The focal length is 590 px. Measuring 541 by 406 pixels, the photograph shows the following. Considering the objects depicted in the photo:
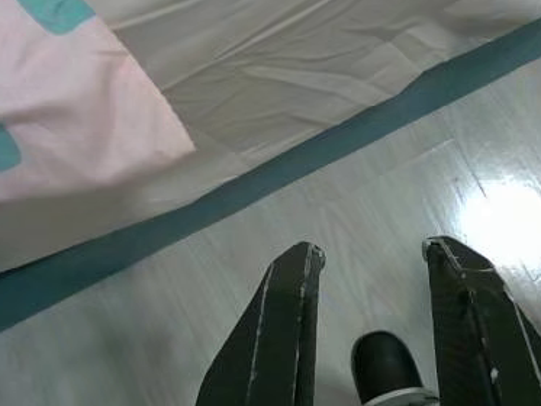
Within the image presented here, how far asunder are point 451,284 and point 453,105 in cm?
61.8

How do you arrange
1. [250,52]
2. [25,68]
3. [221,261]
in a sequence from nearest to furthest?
[25,68]
[250,52]
[221,261]

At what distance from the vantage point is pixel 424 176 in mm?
664

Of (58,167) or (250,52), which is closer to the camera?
(58,167)

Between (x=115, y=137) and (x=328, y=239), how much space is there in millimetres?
474

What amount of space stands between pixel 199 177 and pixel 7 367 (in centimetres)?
42.3

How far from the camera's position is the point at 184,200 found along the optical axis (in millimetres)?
478

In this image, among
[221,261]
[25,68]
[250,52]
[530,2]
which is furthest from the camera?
[221,261]

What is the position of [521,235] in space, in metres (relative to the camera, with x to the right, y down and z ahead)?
(0.284, 0.037, 0.634)

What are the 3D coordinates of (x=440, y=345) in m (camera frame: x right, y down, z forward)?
(0.027, 0.023, 0.091)

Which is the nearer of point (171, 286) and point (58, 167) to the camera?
point (58, 167)

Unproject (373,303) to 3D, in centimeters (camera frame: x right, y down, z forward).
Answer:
(11.8, 11.5, 65.9)

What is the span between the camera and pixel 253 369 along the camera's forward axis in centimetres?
7.5

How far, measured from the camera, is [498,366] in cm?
7.2

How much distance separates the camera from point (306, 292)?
0.089 metres

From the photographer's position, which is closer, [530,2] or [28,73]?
[28,73]

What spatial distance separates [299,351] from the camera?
78mm

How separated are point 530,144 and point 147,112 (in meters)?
0.548

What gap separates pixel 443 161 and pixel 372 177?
0.277ft

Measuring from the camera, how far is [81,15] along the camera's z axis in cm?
21.4

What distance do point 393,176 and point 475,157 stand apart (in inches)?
3.78

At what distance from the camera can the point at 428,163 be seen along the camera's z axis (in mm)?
664

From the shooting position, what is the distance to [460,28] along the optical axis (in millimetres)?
418
